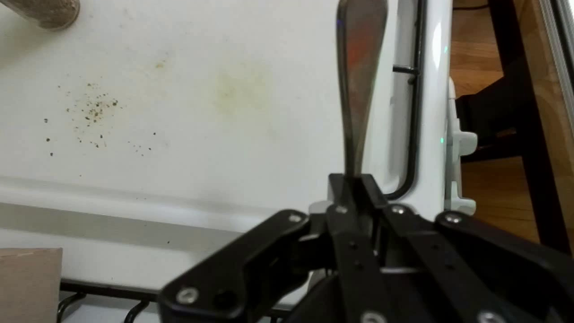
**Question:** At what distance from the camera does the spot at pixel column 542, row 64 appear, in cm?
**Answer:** 38.4

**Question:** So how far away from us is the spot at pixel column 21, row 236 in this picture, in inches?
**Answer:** 11.5

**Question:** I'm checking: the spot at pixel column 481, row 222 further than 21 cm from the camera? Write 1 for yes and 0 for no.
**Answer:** 0

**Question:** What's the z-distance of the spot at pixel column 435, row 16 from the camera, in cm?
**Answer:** 32.0

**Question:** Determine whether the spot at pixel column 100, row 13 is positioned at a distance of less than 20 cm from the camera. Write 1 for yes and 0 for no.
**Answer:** 0

